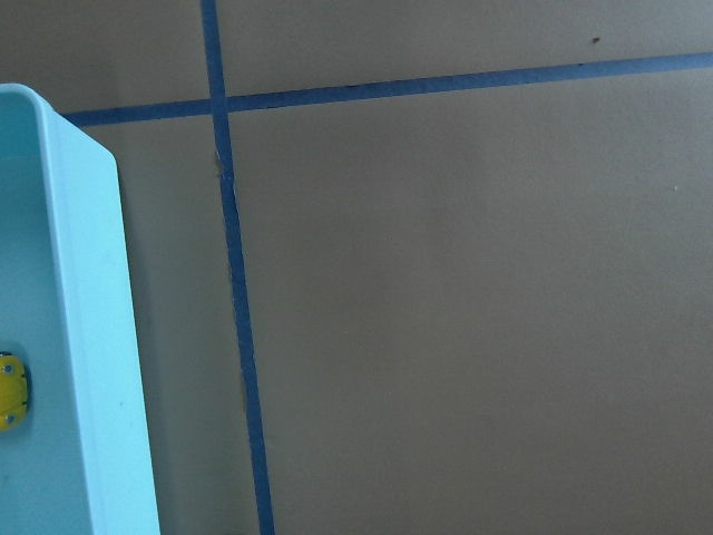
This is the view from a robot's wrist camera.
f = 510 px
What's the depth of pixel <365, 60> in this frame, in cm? 34.8
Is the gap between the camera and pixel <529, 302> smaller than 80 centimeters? yep
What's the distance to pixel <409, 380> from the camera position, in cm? 35.5
